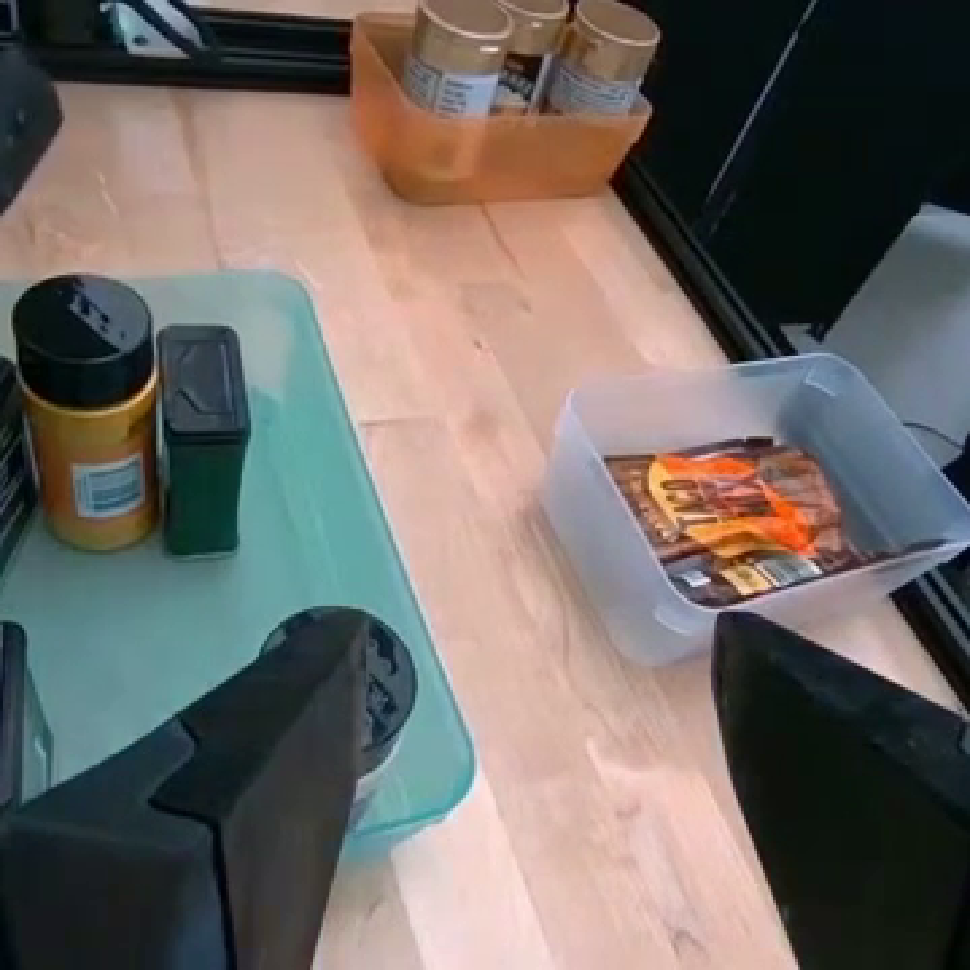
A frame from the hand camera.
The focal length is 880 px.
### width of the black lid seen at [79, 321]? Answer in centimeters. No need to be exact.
4 cm

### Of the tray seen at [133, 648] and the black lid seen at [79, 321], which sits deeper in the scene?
The tray

